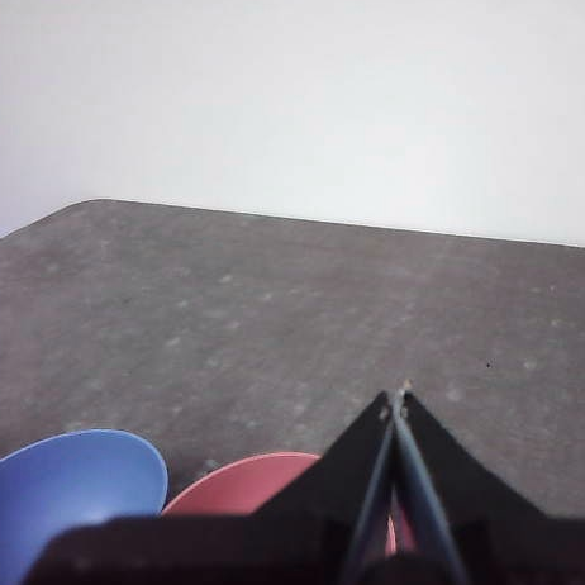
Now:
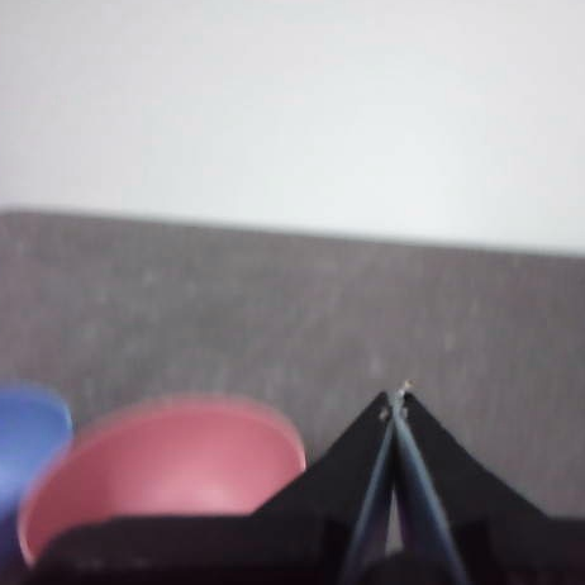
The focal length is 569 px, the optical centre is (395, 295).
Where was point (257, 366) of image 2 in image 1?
[337, 387]
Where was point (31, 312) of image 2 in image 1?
[118, 320]
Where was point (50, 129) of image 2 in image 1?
[125, 125]
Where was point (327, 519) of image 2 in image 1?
on the gripper
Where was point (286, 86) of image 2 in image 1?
[358, 78]
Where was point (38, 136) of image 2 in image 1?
[114, 131]
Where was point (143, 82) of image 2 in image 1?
[214, 77]
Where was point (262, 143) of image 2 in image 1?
[333, 137]
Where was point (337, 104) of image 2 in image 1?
[411, 96]
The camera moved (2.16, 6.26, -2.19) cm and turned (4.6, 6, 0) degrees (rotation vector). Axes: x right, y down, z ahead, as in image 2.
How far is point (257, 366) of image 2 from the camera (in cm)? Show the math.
In image 1: (337, 387)
Lens distortion: small
Corrected for the turn = (337, 387) rotated by (-4.6, -6, 0) degrees = (274, 437)
Shift in y = 437 − 366 = 71 px
Pixels from centre = 437 − 295 = 142 px
Depth = (focal length × move down − pixels from centre × move ahead) ÷ shift = (569 × 6.26 − 142 × (-2.19)) ÷ 71 = (3561.94 − (-310.98)) ÷ 71 = 3872.92 ÷ 71 = 54.5 cm
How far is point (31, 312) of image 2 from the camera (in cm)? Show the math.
In image 1: (118, 320)
Lens distortion: small
Corrected for the turn = (118, 320) rotated by (-4.6, -6, 0) degrees = (38, 369)
Shift in y = 369 − 312 = 57 px
Pixels from centre = 369 − 295 = 74 px
Depth = (focal length × move down − pixels from centre × move ahead) ÷ shift = (569 × 6.26 − 74 × (-2.19)) ÷ 57 = (3561.94 − (-162.06)) ÷ 57 = 3724 ÷ 57 = 65.3 cm
